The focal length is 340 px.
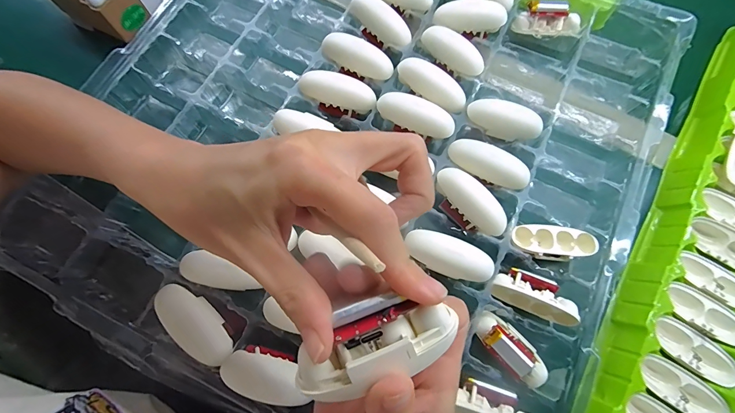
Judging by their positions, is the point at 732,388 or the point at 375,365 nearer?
the point at 375,365

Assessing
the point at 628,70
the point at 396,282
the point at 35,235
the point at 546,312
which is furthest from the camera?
the point at 628,70

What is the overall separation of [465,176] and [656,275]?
16.6 centimetres

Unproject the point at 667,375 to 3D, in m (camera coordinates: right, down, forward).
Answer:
(0.223, 0.125, 0.247)

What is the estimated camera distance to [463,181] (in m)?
0.27

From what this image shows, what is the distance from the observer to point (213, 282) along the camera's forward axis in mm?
249

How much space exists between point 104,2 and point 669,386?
21.83 inches

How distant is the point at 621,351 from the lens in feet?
0.81

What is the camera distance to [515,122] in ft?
0.94

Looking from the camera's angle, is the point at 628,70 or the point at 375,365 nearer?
the point at 375,365

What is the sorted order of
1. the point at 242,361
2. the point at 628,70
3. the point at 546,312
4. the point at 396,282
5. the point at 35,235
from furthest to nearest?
the point at 628,70
the point at 35,235
the point at 546,312
the point at 242,361
the point at 396,282

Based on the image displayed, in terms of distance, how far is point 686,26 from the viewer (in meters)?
0.30

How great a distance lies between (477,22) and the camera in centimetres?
32.4

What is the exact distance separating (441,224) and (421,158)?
5.39 inches

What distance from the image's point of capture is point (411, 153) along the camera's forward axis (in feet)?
0.46

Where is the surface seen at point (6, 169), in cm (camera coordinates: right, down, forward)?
(-24.4, -2.5, 23.1)

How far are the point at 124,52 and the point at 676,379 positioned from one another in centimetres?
51.6

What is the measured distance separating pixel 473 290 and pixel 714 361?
0.626 feet

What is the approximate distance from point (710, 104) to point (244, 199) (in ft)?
1.43

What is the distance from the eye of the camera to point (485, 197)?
269 mm

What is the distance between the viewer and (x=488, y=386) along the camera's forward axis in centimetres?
23.9

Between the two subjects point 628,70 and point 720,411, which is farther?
point 628,70

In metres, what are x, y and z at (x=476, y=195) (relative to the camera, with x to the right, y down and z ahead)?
(0.087, -0.008, 0.270)
